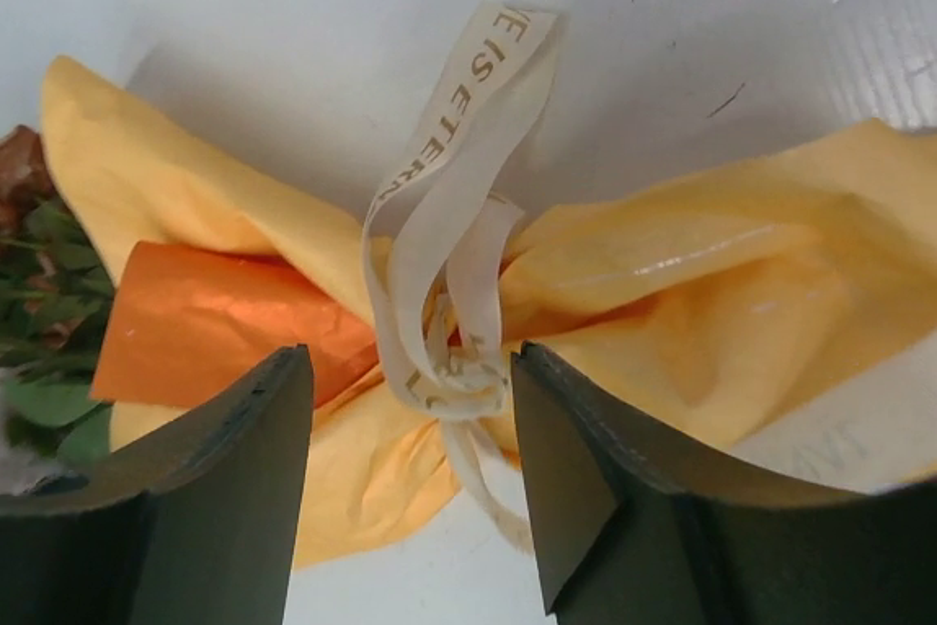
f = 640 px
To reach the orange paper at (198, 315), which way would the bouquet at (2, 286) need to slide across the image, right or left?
right

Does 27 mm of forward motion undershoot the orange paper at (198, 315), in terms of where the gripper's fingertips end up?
yes

